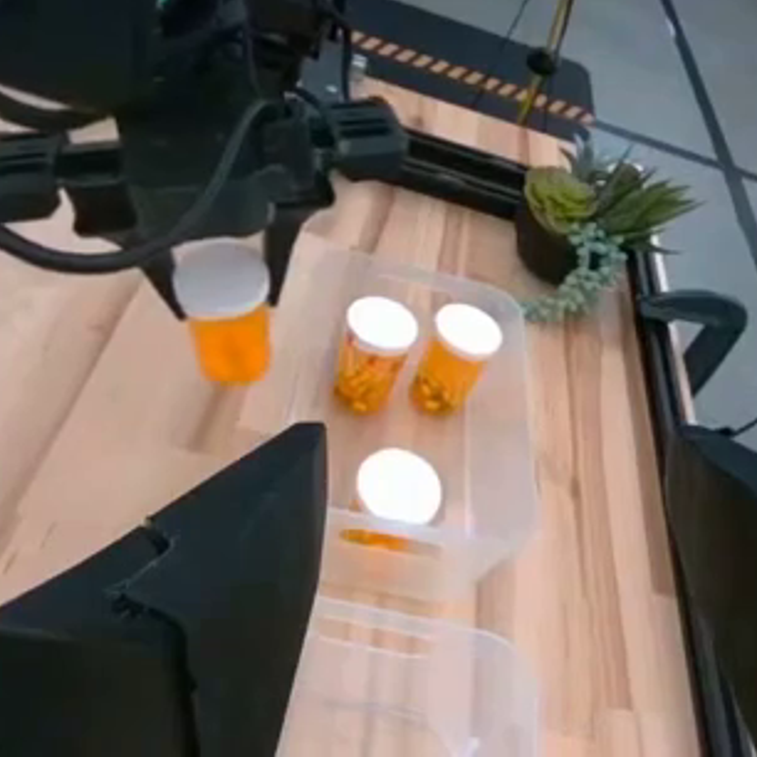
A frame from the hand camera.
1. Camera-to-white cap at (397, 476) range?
Around 0.420 m.
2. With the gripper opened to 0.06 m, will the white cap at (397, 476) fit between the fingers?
Yes.
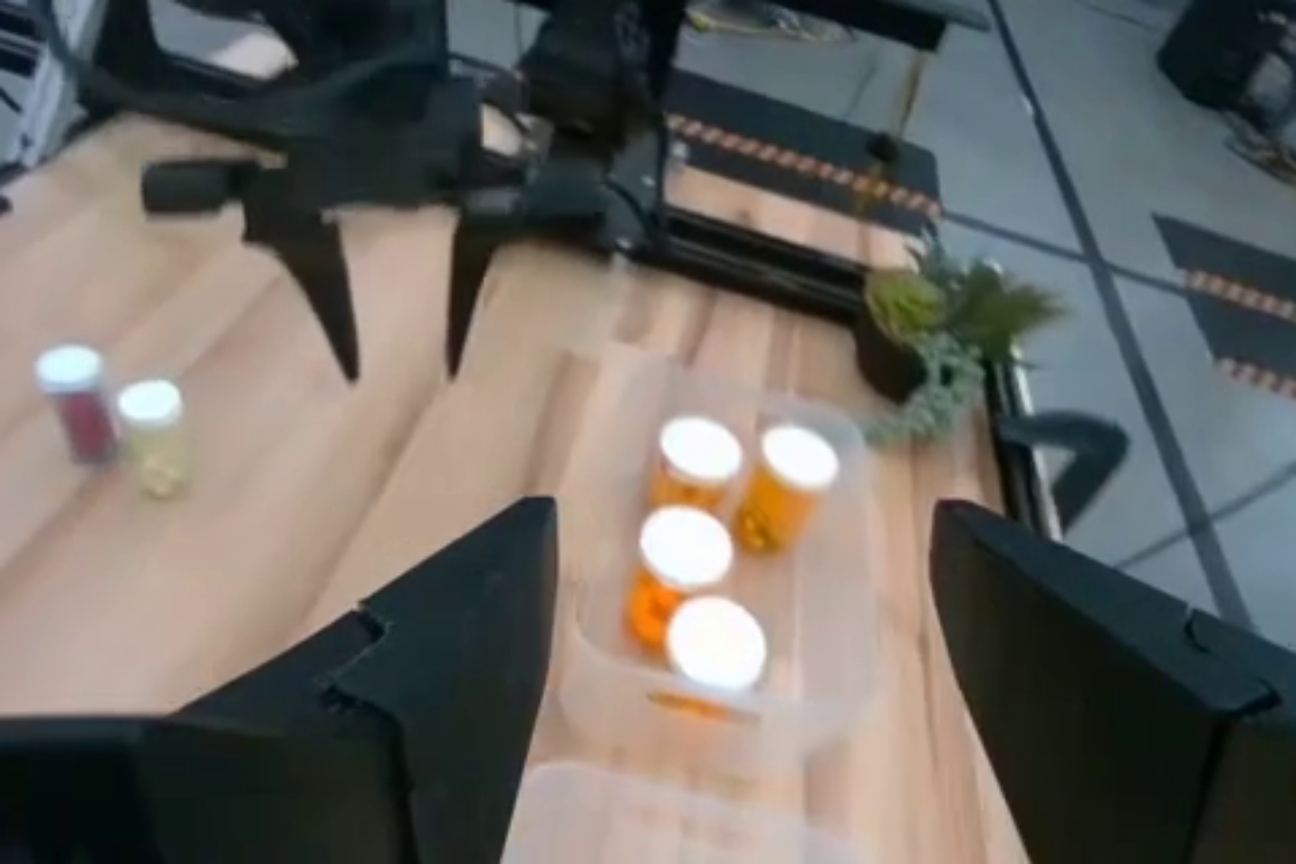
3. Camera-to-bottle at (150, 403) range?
Around 0.422 m.
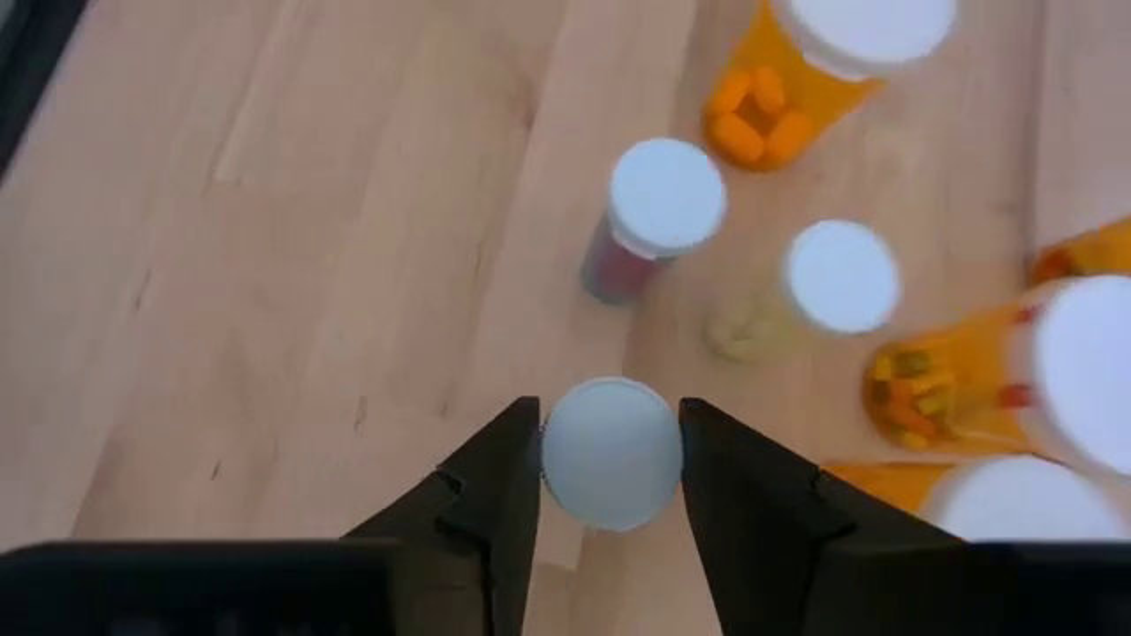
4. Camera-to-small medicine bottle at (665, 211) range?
Around 0.127 m.
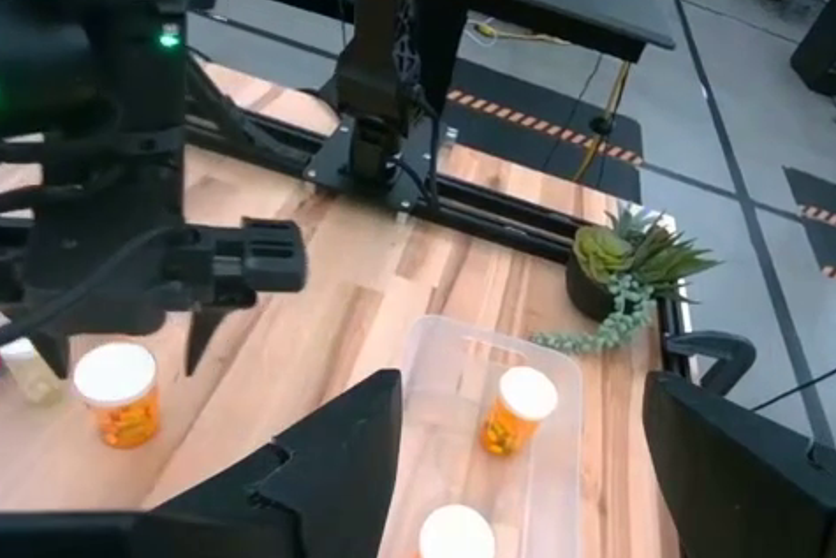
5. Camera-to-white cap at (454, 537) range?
Around 0.341 m.
